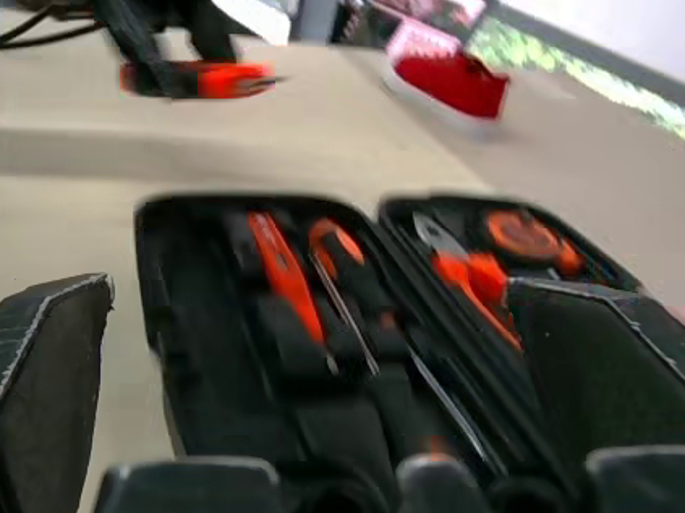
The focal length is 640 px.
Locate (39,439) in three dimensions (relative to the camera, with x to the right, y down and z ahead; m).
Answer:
(-0.032, 0.019, 0.064)

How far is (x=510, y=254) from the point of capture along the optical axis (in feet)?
1.32

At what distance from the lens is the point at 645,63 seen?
38.04 inches

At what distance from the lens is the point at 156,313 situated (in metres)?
0.28

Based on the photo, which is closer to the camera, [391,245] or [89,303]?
[89,303]

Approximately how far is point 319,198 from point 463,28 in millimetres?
759

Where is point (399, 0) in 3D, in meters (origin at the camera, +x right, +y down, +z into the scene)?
(0.099, -0.455, 1.165)

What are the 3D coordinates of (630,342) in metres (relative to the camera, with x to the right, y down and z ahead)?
(0.031, 0.009, 0.073)

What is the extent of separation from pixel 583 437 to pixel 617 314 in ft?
0.06

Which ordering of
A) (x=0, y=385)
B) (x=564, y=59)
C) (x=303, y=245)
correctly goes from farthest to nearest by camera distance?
(x=564, y=59)
(x=303, y=245)
(x=0, y=385)

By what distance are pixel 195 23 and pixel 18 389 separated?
1.124 ft

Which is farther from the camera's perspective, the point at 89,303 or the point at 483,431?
the point at 483,431

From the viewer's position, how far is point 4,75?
1.772 feet

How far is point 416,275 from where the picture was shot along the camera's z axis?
353 millimetres

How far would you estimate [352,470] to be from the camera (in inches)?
9.45

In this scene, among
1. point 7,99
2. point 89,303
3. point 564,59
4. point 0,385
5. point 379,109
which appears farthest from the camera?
point 564,59

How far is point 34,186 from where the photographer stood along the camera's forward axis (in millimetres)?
381

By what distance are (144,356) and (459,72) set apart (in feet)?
1.55

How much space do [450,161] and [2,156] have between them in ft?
1.27

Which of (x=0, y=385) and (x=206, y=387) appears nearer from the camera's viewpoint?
(x=0, y=385)

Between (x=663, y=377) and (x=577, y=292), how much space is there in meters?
0.02

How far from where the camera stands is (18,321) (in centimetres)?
6.8

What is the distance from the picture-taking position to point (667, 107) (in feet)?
3.11
